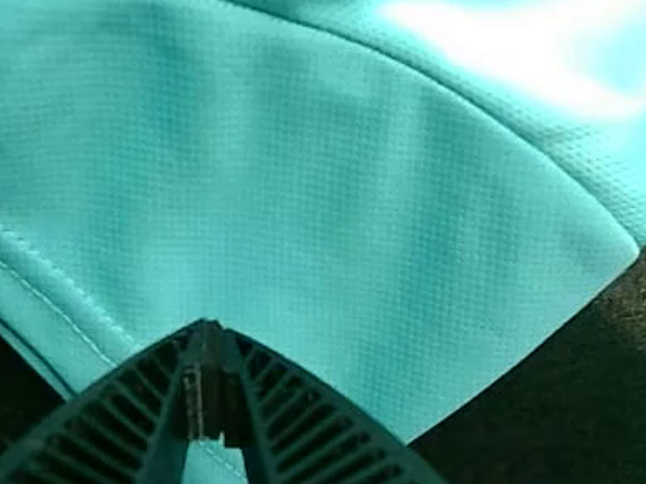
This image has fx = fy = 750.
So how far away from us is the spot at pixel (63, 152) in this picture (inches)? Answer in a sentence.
The camera sees the spot at pixel (63, 152) at a depth of 5.6 inches.

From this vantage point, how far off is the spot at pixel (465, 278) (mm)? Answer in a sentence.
The spot at pixel (465, 278) has a depth from the camera of 155 millimetres.

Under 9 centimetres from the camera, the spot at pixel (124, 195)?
No.

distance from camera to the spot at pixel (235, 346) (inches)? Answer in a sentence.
Along the camera's viewing axis, the spot at pixel (235, 346) is 4.9 inches out.

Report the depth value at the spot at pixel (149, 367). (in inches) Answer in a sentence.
Along the camera's viewing axis, the spot at pixel (149, 367) is 4.6 inches out.

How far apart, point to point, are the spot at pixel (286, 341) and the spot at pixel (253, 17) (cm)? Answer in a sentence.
As the crow flies, the spot at pixel (286, 341) to the spot at pixel (253, 17) is 6.5 centimetres.

